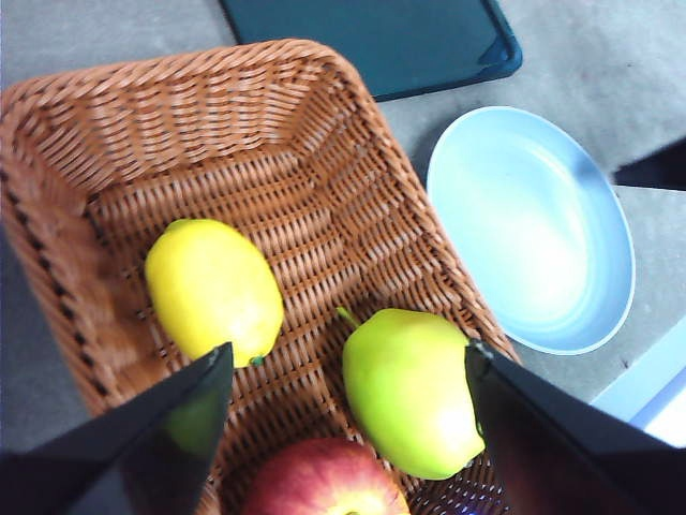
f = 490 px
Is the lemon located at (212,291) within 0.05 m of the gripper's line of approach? no
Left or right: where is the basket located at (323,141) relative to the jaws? Easy: left.
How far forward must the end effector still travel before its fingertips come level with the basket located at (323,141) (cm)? 20.5 cm more.
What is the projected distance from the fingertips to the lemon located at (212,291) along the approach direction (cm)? Approximately 8.5 cm.
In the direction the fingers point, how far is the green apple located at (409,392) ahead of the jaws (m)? I'd say 0.082 m.
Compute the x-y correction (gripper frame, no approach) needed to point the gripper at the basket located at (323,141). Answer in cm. The gripper should go 1.8 cm left and 3.3 cm up.
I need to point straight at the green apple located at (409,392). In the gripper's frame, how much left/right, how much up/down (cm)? It's 2.8 cm right and 7.0 cm down.
